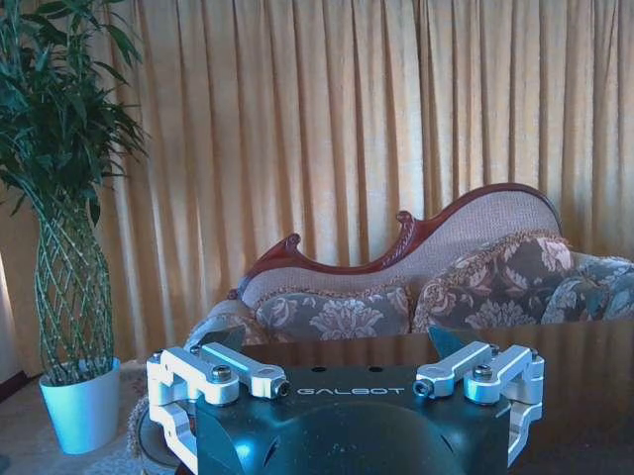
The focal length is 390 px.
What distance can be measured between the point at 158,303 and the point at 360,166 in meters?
1.549

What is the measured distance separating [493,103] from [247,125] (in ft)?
5.134

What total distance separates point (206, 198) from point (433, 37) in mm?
1718

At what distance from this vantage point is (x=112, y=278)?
2.425m

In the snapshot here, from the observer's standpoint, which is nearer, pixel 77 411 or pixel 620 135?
pixel 77 411

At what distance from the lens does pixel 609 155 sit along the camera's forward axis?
2.547m

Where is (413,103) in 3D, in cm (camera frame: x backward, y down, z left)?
(-238.2, -85.2, -57.9)

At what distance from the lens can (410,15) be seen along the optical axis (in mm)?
2329

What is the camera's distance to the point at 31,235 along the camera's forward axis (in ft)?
7.701

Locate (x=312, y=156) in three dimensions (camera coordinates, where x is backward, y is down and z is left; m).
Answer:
(-2.428, -0.533, 0.039)

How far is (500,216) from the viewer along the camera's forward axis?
1911mm

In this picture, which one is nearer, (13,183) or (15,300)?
(13,183)

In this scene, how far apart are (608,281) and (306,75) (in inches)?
74.04

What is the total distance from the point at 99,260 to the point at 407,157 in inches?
70.91

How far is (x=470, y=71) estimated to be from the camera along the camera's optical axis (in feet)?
8.013

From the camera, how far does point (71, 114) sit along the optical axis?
1638 millimetres

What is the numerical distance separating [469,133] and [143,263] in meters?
2.232

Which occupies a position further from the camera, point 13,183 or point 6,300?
point 6,300

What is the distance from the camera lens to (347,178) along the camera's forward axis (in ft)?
8.022

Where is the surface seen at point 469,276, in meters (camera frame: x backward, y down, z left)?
(-1.720, 0.150, -0.662)

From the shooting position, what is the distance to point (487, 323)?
5.401ft
